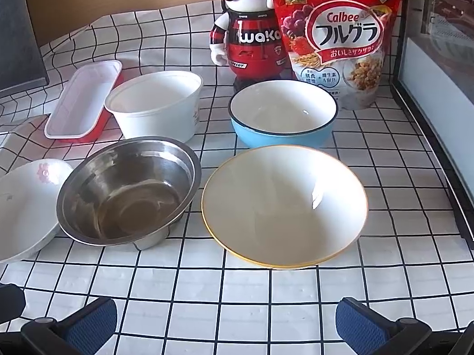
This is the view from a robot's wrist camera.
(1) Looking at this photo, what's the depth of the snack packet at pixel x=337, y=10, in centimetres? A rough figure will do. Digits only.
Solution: 42
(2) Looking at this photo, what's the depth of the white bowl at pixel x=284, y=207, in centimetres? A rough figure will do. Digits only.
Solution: 36
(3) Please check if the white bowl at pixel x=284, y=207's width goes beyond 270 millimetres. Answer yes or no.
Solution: No.
